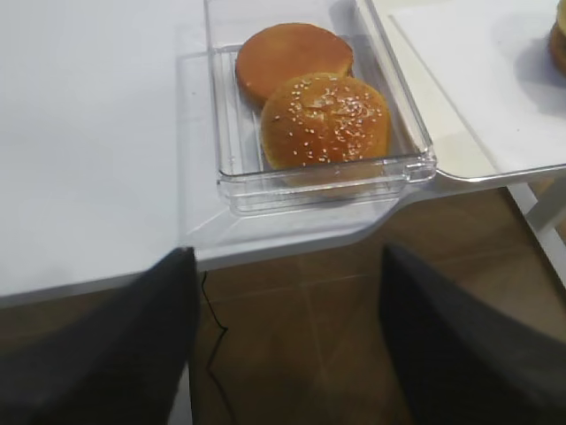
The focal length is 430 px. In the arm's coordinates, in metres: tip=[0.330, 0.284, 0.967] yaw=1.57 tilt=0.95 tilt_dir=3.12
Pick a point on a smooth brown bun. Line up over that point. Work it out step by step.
Smooth brown bun: at (284, 52)
Spot straight below the gripper: (277, 383)
Gap right in the image ≈ 0.004 m
Gap up in the image ≈ 0.247 m
Image right, in the arm's axes = (cos(yaw), sin(yaw)) = (cos(1.57), sin(1.57)) = (0.001, 1.000)
Image up, in the arm's axes = (-sin(yaw), cos(yaw)) = (-1.000, 0.001)
Move = gap right × image right + gap up × image up = 0.004 × (0.001, 1.000) + 0.247 × (-1.000, 0.001) = (-0.247, 0.004) m
New position = tip + move = (0.330, 0.284) + (-0.247, 0.004) = (0.083, 0.288) m
Length of the move = √((-0.247)² + 0.004²) = 0.247 m
Lined up to begin with (within 0.02 m)? 0.247 ≥ 0.02, so no
